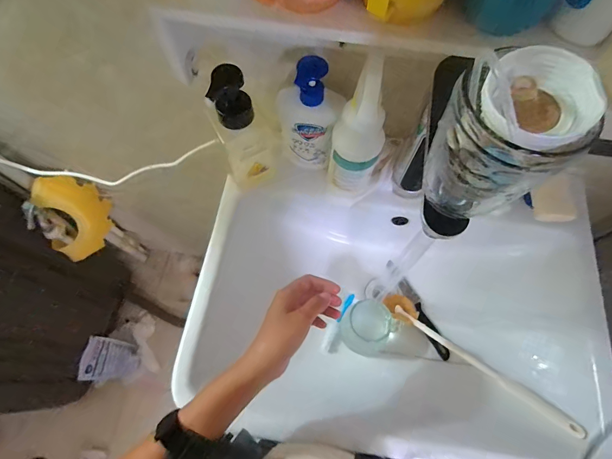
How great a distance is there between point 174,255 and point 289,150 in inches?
42.30

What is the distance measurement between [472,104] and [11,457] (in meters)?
1.579

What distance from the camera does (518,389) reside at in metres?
0.531

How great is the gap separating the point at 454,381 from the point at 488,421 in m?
0.071

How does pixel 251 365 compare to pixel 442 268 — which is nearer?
pixel 251 365

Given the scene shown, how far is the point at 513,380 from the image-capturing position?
53.8 cm

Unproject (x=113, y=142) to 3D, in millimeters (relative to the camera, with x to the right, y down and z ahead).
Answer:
(-406, -184, 764)

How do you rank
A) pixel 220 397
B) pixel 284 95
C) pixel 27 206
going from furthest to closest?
1. pixel 27 206
2. pixel 284 95
3. pixel 220 397

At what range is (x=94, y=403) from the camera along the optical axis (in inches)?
50.17

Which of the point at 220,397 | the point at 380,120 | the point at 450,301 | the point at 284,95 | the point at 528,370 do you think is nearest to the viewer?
the point at 220,397

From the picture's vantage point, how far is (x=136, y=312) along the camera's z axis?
4.350 ft

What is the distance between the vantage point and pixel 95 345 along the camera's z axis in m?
1.167

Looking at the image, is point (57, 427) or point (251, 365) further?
point (57, 427)

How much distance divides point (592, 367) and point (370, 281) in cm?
34.4

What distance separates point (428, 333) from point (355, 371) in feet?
0.470

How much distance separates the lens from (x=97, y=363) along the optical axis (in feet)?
3.862

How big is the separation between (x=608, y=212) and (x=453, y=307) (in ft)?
1.221

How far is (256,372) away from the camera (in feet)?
1.205

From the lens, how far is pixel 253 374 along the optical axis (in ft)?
1.202

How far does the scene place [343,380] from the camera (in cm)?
61.2

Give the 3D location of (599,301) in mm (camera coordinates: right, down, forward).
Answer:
(429, 105, 512)

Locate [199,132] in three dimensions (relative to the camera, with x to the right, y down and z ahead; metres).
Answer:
(-0.188, -0.172, 0.638)

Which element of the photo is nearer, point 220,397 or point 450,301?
point 220,397
